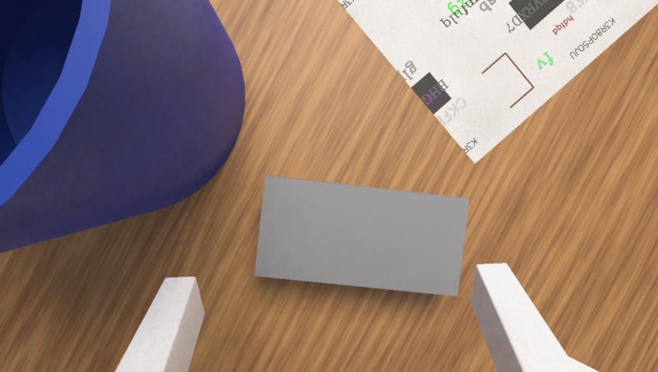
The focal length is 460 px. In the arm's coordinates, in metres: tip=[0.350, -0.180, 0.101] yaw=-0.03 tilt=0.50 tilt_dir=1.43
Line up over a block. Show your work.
Block: at (361, 235)
Where the gripper would land: (325, 252)
Offset right in the image ≈ 0.011 m
Offset up in the image ≈ 0.004 m
Image right, in the arm's axes = (cos(yaw), sin(yaw)) = (cos(-0.03), sin(-0.03)) = (1.000, -0.030)
Image up, in the arm's axes = (-sin(yaw), cos(yaw)) = (0.030, 1.000)
Move = offset right × image right + offset up × image up = 0.011 × (1.000, -0.030) + 0.004 × (0.030, 1.000) = (0.011, 0.004) m
Target = tip + move = (0.350, -0.180) + (0.011, 0.004) = (0.361, -0.176) m
Distance to move = √(0.011² + 0.004²) = 0.012 m
Already lined up (within 0.02 m)? 0.012 < 0.02, so yes
